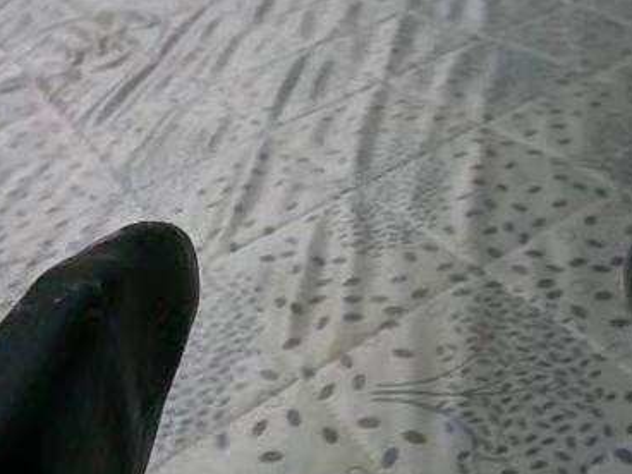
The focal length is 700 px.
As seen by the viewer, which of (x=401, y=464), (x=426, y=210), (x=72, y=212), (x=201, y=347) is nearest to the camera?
(x=401, y=464)

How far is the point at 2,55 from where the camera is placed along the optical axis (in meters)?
0.701

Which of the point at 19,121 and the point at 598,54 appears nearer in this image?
the point at 598,54

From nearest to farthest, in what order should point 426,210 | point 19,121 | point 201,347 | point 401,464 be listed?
point 401,464 < point 201,347 < point 426,210 < point 19,121

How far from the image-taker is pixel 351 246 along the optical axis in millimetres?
359

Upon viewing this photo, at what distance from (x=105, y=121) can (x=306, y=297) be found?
0.916 feet

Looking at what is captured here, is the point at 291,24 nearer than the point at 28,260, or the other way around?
the point at 28,260

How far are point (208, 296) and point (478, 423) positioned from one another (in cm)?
14.9

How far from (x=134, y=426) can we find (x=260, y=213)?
31.8cm

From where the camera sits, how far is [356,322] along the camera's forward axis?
315 millimetres

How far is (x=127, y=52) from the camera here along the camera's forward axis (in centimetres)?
64.7

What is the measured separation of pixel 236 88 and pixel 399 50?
13.0 centimetres

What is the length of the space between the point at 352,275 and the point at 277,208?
78 millimetres

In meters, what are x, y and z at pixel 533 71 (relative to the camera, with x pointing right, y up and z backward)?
(0.152, 0.116, -0.477)

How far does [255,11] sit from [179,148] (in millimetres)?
250

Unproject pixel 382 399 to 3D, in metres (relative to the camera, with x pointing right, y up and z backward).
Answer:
(0.026, -0.065, -0.280)

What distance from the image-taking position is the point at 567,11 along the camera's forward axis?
55.1cm

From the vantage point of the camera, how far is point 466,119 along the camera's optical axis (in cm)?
44.0

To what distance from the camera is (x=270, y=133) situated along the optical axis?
1.550 feet

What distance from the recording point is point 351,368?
0.295 meters

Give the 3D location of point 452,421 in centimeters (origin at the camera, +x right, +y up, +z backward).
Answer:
(5.2, -7.0, -26.5)

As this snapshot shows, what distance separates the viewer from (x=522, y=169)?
1.267ft

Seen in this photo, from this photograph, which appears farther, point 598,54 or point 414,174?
point 598,54
